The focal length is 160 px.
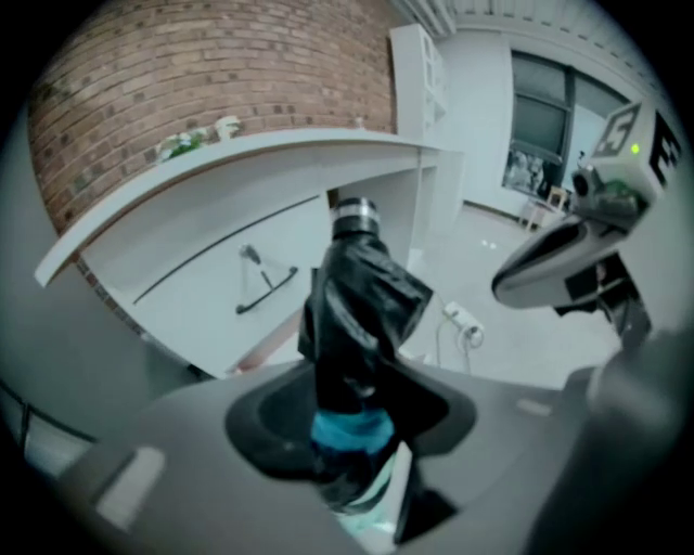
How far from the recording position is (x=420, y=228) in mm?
997

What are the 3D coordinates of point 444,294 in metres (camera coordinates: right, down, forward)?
(0.548, 0.097, 0.878)

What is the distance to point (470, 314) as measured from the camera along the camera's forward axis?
2.363 feet

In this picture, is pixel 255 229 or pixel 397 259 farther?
pixel 397 259

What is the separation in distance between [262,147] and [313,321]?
0.512ft

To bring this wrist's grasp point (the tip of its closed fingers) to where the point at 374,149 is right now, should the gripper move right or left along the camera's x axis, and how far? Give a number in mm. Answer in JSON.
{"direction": "right", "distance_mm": 49}

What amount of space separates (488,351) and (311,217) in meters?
0.910

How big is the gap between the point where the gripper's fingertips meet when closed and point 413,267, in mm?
1051

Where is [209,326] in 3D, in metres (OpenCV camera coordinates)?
(-0.191, 0.067, 0.177)

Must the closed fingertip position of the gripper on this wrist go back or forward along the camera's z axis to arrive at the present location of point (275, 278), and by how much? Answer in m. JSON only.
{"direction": "forward", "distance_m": 0.129}

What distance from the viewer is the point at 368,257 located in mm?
95

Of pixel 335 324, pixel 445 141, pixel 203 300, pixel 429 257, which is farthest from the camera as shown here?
pixel 445 141

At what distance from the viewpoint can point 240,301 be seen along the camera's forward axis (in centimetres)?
20.4

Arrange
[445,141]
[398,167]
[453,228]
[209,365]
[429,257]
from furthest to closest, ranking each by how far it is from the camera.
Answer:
[445,141] > [453,228] > [429,257] > [398,167] > [209,365]

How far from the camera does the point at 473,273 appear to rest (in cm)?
98.3

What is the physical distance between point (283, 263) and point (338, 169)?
0.202 metres

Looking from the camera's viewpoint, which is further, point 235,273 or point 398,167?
point 398,167

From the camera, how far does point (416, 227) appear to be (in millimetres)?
1005

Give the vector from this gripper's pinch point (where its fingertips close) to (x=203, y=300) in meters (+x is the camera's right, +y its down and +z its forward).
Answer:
(-0.191, -0.025, 0.052)

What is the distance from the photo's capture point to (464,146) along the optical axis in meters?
1.581

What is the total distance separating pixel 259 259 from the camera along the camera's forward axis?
177 millimetres

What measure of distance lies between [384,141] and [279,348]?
1.720 ft

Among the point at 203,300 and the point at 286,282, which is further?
the point at 286,282

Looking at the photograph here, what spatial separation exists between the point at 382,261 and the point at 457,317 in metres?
0.838

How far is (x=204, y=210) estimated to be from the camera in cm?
13.6

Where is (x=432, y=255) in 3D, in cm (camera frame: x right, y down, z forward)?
(61.8, -17.1, 115.5)

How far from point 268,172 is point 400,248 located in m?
0.735
